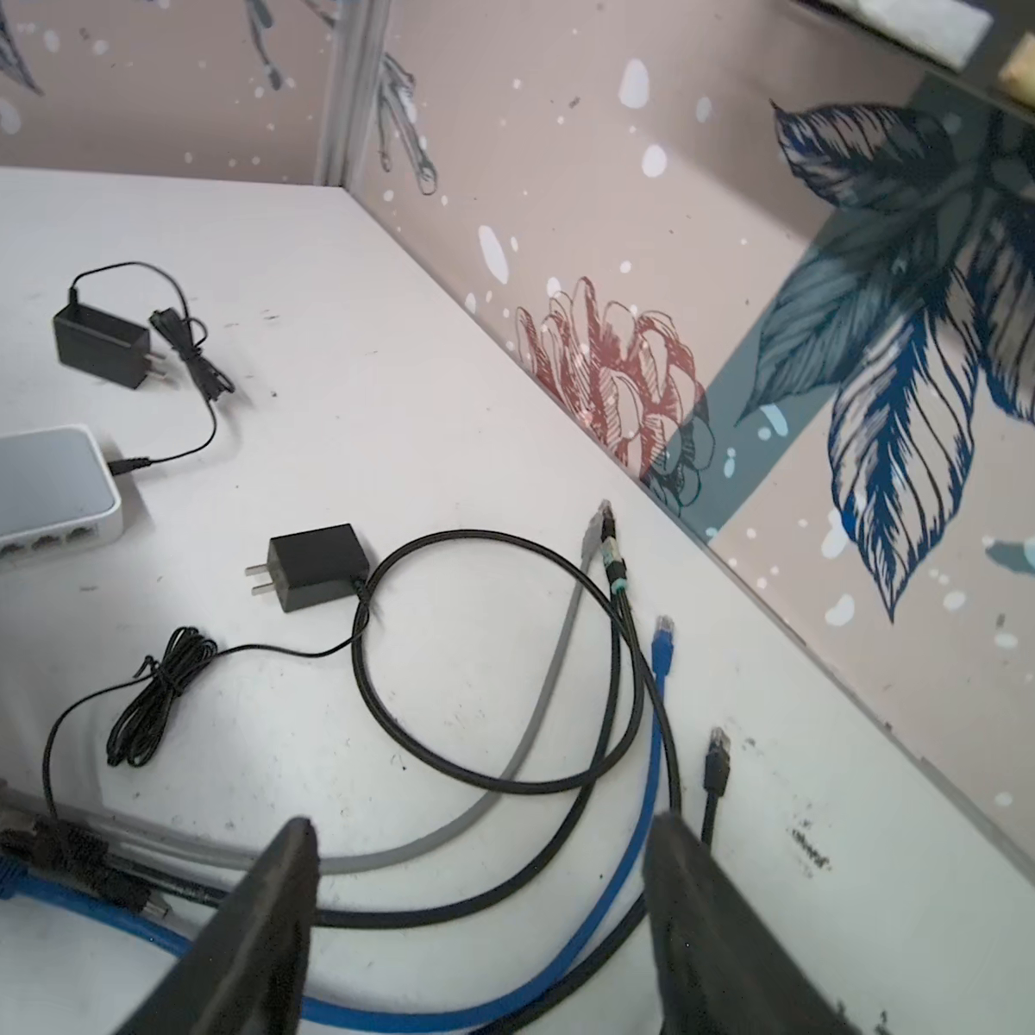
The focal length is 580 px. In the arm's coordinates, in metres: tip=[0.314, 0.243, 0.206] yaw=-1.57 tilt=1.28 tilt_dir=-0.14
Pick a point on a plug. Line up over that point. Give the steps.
Plug: at (318, 569)
Where the gripper would land: (273, 1005)
Gap right in the picture ~ -0.021 m (measured in the arm's xy plane; from this camera angle, the point appears right of the landing spot)
Gap up in the picture ~ 0.178 m
Picture right, in the arm's axes = (cos(yaw), sin(yaw)) = (cos(-1.57), sin(-1.57)) = (0.001, -1.000)
Picture up, in the arm's axes = (-sin(yaw), cos(yaw)) = (1.000, 0.001)
Move = gap right * picture right + gap up * picture up = -0.021 * (0.001, -1.000) + 0.178 * (1.000, 0.001) = (0.178, 0.021) m
Target = tip + move = (0.314, 0.243) + (0.178, 0.021) = (0.492, 0.264) m
Distance to move = sqrt(0.178**2 + 0.021**2) = 0.179 m
Already lined up (within 0.02 m)? 0.179 >= 0.02, so no
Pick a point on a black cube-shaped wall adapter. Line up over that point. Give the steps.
Black cube-shaped wall adapter: at (100, 342)
Where the gripper would land: (273, 1005)
Gap right in the picture ~ -0.186 m
Gap up in the picture ~ 0.309 m
Picture right, in the arm's axes = (cos(yaw), sin(yaw)) = (cos(-1.57), sin(-1.57)) = (0.001, -1.000)
Picture up, in the arm's axes = (-sin(yaw), cos(yaw)) = (1.000, 0.001)
Move = gap right * picture right + gap up * picture up = -0.186 * (0.001, -1.000) + 0.309 * (1.000, 0.001) = (0.309, 0.186) m
Target = tip + move = (0.314, 0.243) + (0.309, 0.186) = (0.623, 0.429) m
Distance to move = sqrt(0.309**2 + 0.186**2) = 0.361 m
Already lined up (within 0.02 m)? 0.361 >= 0.02, so no
